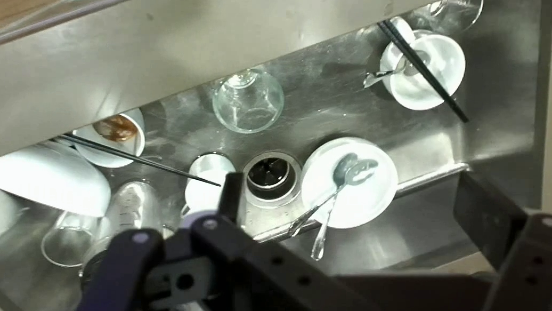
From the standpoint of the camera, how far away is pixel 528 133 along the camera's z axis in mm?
544

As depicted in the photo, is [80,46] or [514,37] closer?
[80,46]

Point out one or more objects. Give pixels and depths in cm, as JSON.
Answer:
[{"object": "bowl", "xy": [360, 194], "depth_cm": 67.9}, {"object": "drain", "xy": [269, 173], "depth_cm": 70.5}]

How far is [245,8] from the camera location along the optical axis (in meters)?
0.356

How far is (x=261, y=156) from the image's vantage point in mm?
681

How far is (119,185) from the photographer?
2.105ft

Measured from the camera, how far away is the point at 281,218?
0.745 m

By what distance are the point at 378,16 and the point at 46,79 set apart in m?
0.321

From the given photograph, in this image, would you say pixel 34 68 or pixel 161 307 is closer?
pixel 161 307

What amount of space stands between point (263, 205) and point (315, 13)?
425mm

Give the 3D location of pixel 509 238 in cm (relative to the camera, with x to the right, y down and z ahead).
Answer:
(7.5, 2.7, 12.5)

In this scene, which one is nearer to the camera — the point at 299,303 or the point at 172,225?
the point at 299,303

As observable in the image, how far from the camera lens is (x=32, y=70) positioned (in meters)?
0.359

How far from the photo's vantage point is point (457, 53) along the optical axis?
53.5 cm

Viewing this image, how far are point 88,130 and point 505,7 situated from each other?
57.4cm

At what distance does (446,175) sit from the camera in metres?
0.723

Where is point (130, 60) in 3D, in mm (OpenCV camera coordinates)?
(-136, -89, 366)

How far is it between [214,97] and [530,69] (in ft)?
1.319
